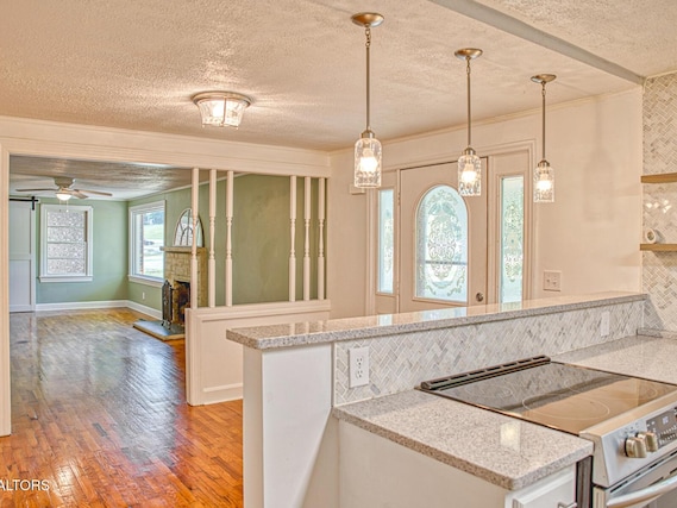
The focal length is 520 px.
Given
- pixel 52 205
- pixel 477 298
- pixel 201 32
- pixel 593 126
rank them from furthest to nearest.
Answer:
pixel 52 205 → pixel 477 298 → pixel 593 126 → pixel 201 32

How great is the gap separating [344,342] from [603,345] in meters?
1.58

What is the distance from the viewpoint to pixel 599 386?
1822 millimetres

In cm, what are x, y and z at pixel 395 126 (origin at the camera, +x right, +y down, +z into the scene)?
(41, -91, 372)

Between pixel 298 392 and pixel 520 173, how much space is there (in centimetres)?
240

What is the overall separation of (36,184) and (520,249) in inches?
281

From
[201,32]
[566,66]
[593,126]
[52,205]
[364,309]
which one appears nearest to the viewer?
[201,32]

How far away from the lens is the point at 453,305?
12.4 feet

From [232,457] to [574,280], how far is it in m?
2.30

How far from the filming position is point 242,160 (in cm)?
442

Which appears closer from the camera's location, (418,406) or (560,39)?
(418,406)

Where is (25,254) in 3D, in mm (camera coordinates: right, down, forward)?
(-5694, 0, 9300)

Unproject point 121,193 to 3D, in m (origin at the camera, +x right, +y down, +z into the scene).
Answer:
(-3.62, -1.01, 8.59)

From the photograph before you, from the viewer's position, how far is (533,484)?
3.76 feet

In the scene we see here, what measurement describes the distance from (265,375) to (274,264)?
4195 millimetres

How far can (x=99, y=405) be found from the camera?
4.18m

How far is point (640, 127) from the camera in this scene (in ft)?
9.13

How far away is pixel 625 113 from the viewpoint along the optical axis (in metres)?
2.84

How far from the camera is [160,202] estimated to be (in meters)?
8.71

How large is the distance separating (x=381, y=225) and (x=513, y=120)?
4.75 feet

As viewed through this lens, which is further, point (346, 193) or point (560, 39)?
point (346, 193)

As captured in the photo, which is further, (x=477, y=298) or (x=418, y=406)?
(x=477, y=298)

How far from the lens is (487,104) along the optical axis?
3117 millimetres
